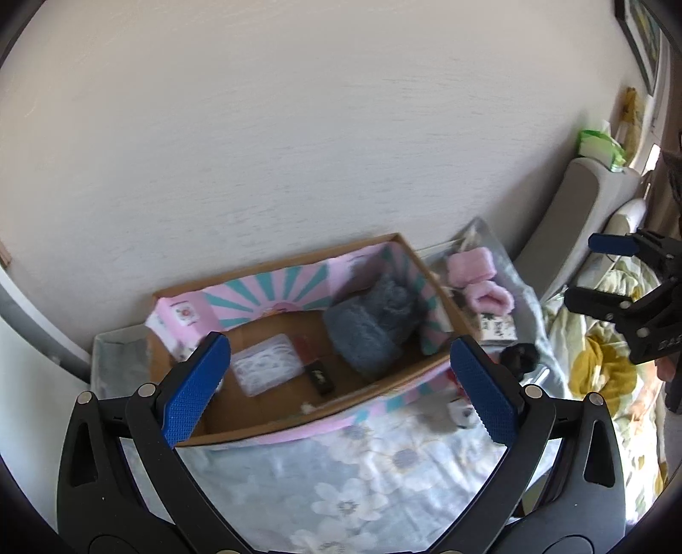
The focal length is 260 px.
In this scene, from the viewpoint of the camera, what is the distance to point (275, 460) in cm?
23.3

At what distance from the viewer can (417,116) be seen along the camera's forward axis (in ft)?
0.730

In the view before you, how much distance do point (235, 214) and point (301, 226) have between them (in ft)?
0.241

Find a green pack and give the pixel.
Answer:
(599, 147)

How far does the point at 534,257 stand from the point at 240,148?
1.923 feet

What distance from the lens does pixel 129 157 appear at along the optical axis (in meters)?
0.152

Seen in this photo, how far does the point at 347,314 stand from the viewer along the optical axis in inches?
12.03

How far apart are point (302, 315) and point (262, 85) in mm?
278

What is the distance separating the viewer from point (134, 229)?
19.9cm

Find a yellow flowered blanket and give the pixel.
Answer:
(605, 367)

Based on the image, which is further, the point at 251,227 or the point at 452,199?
the point at 452,199

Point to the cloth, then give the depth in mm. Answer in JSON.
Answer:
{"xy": [341, 482], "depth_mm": 220}

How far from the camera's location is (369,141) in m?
0.230

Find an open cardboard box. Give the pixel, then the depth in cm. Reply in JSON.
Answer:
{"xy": [273, 409], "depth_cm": 26.8}

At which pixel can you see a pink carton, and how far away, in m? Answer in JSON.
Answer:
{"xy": [181, 318], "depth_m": 0.275}

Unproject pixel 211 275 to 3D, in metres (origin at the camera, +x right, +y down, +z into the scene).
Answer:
(-0.148, 0.012, 0.279)

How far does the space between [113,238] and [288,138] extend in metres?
0.203

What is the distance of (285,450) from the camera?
0.243 meters

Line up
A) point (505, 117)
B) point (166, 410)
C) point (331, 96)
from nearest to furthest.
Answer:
1. point (166, 410)
2. point (331, 96)
3. point (505, 117)

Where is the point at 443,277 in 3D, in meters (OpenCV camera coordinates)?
(0.168, 0.019, 0.403)

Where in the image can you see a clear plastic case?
(267, 365)

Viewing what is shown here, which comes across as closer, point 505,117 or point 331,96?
point 331,96

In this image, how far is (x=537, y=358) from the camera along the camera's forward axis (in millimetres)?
280
